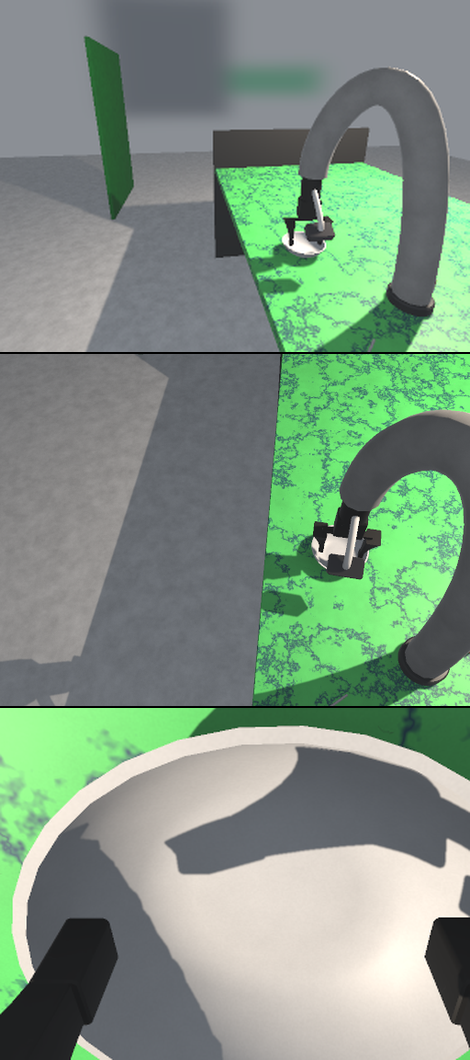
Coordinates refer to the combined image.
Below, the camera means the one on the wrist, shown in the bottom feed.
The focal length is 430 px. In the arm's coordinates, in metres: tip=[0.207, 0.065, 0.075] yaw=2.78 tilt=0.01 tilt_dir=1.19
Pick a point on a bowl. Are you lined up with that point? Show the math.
Bowl: at (278, 897)
Going straight down, the gripper lands at: (270, 873)
Gap right in the image ≈ 0.003 m
Gap up in the image ≈ -0.010 m
Image right, in the arm's axes = (cos(yaw), sin(yaw)) = (cos(2.78), sin(2.78)) = (-0.935, 0.354)
Image up, in the arm's axes = (-sin(yaw), cos(yaw)) = (-0.354, -0.935)
Move = gap right × image right + gap up × image up = 0.003 × (-0.935, 0.354) + (-0.010) × (-0.354, -0.935) = (0.001, 0.010) m
New position = tip + move = (0.207, 0.065) + (0.001, 0.010) = (0.208, 0.075) m
Length of the move = √(0.001² + 0.010²) = 0.010 m
Lined up (within 0.02 m)? 0.010 < 0.02, so yes
